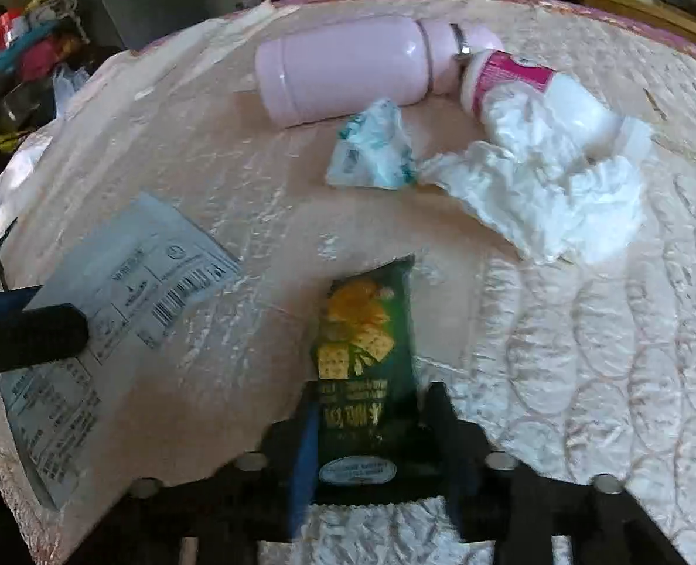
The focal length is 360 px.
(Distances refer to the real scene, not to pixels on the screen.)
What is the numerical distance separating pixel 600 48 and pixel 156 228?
17.37 inches

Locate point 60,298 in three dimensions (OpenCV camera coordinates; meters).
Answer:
(-0.103, 0.004, 0.099)

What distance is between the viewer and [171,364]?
162mm

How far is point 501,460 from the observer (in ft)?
0.237

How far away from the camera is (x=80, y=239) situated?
0.848 feet

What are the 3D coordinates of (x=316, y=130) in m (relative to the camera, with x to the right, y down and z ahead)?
(-0.023, -0.108, 0.240)

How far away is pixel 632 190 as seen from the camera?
0.425 ft

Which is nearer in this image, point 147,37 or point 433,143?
point 433,143

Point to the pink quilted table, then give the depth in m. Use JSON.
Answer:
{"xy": [657, 355], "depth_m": 0.108}

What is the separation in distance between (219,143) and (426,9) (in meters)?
0.345

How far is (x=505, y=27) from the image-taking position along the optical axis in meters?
0.309

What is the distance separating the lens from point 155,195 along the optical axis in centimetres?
25.3

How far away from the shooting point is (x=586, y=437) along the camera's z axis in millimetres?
101

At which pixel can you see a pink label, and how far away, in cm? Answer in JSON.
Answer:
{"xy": [529, 85], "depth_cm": 15.2}

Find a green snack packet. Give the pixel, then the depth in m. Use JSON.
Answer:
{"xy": [367, 348], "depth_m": 0.111}

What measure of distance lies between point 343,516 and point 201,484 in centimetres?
6.3

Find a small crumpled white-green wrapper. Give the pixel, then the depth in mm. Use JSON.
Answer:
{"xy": [374, 150], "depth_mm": 169}

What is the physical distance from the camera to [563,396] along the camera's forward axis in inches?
4.43

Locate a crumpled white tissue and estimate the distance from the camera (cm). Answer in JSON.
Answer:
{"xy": [546, 191], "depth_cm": 12.8}

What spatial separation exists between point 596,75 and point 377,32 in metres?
0.208

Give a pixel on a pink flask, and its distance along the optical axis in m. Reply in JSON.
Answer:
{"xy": [353, 68], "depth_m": 0.194}

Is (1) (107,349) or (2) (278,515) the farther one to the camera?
(1) (107,349)

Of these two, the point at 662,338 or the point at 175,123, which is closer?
the point at 662,338
